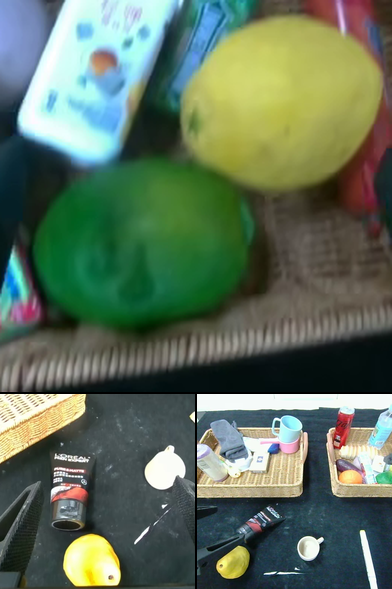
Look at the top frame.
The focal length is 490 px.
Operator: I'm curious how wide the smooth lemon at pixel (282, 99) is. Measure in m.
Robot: about 0.066 metres
